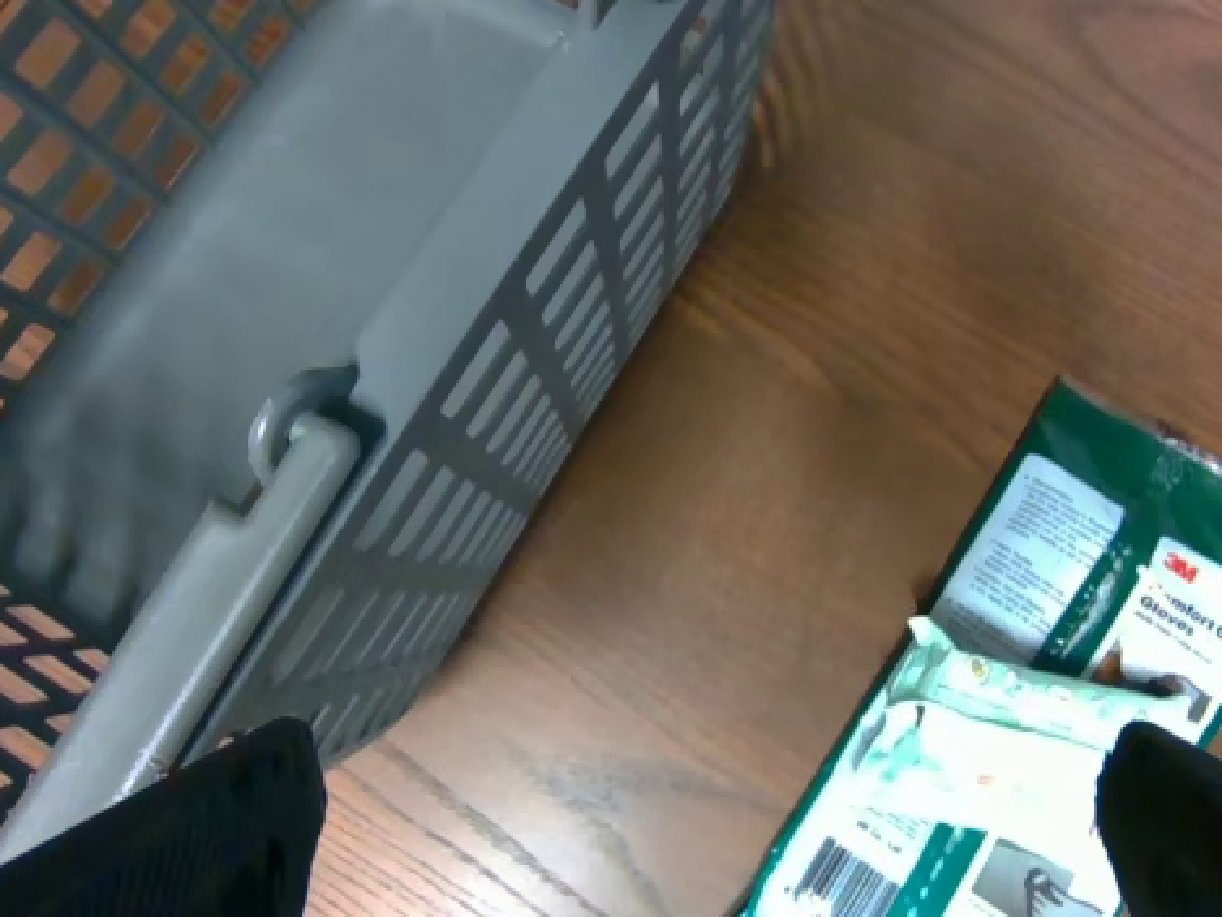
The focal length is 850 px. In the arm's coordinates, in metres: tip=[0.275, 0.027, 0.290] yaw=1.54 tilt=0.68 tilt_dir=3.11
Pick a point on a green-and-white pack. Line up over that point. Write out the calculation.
Green-and-white pack: at (1121, 582)
Spot straight below the gripper: (696, 686)
Error right in the image ≈ 0.190 m
Error up in the image ≈ 0.047 m
Image right, in the arm's axes = (cos(yaw), sin(yaw)) = (cos(1.54), sin(1.54)) = (0.031, 1.000)
Image up, in the arm's axes = (-sin(yaw), cos(yaw)) = (-1.000, 0.031)
Move = error right * image right + error up * image up = 0.190 * (0.031, 1.000) + 0.047 * (-1.000, 0.031) = (-0.041, 0.191) m
Goal = tip + move = (0.275, 0.027) + (-0.041, 0.191) = (0.234, 0.218) m
Distance to move = sqrt((-0.041)^2 + 0.191^2) = 0.195 m
Already lined up (within 0.02 m)? 0.195 >= 0.02, so no
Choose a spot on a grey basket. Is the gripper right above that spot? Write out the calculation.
Grey basket: at (241, 373)
Spot straight below the gripper: (696, 686)
Error right in the image ≈ -0.217 m
Error up in the image ≈ 0.141 m
Image right, in the arm's axes = (cos(yaw), sin(yaw)) = (cos(1.54), sin(1.54)) = (0.031, 1.000)
Image up, in the arm's axes = (-sin(yaw), cos(yaw)) = (-1.000, 0.031)
Move = error right * image right + error up * image up = -0.217 * (0.031, 1.000) + 0.141 * (-1.000, 0.031) = (-0.148, -0.213) m
Goal = tip + move = (0.275, 0.027) + (-0.148, -0.213) = (0.127, -0.186) m
Distance to move = sqrt((-0.148)^2 + (-0.213)^2) = 0.259 m
Lined up (within 0.02 m)? 0.259 >= 0.02, so no
